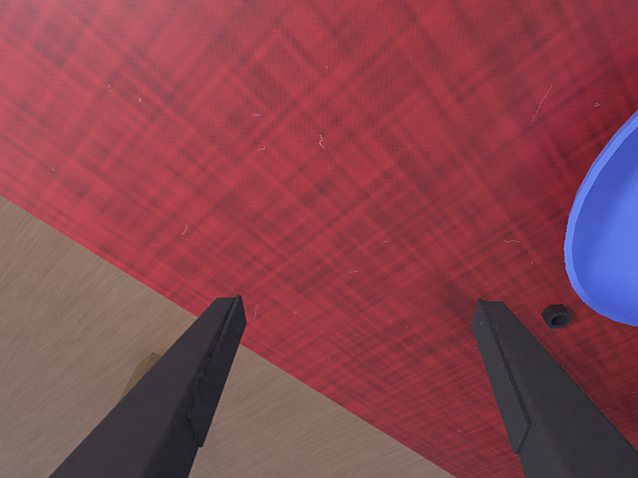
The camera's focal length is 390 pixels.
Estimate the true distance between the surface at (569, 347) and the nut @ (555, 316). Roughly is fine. 42 millimetres
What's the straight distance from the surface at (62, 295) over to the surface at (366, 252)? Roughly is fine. 1416 millimetres
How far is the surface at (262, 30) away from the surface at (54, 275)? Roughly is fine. 1392 millimetres
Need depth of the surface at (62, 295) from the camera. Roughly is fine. 1320 millimetres
